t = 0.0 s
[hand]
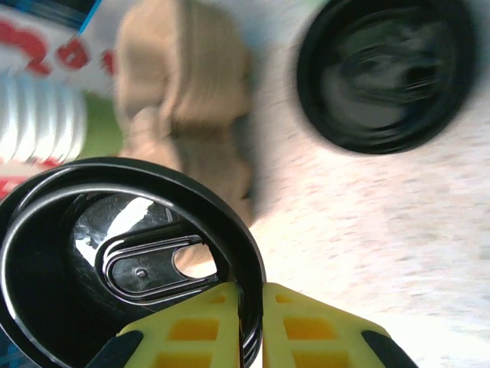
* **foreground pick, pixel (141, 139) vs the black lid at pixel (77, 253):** black lid at pixel (77, 253)
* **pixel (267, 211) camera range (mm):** 274
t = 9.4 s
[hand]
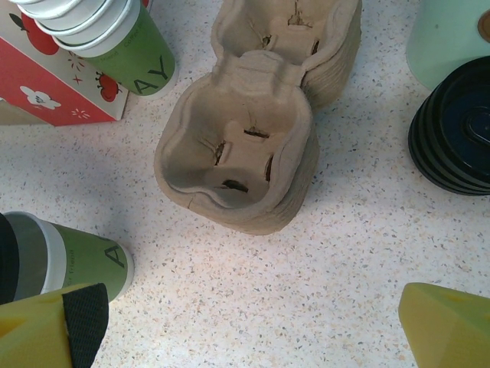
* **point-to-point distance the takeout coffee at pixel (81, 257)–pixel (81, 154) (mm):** 182
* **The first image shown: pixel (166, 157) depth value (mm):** 208
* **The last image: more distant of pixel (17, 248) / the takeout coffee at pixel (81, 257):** takeout coffee at pixel (81, 257)
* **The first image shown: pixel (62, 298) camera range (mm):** 110
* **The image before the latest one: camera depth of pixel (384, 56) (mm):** 158
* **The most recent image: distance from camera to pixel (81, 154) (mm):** 367
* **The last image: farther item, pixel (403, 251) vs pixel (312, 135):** pixel (403, 251)
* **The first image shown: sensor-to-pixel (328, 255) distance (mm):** 234
